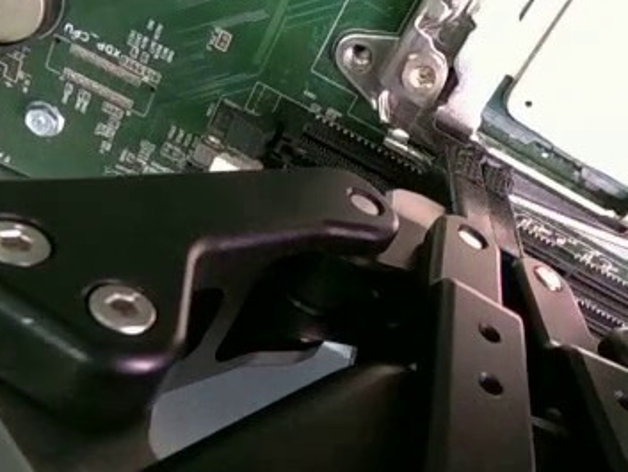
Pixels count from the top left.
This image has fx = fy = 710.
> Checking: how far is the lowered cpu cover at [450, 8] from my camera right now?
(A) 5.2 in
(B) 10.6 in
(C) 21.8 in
A
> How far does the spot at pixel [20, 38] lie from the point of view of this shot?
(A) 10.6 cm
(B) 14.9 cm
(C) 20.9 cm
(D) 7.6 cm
B
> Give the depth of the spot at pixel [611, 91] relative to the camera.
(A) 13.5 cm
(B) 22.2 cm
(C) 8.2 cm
A
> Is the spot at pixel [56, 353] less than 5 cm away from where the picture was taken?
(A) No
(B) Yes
A
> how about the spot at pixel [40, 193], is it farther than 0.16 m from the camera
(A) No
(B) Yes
A
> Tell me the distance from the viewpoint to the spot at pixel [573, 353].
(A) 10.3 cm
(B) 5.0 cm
A
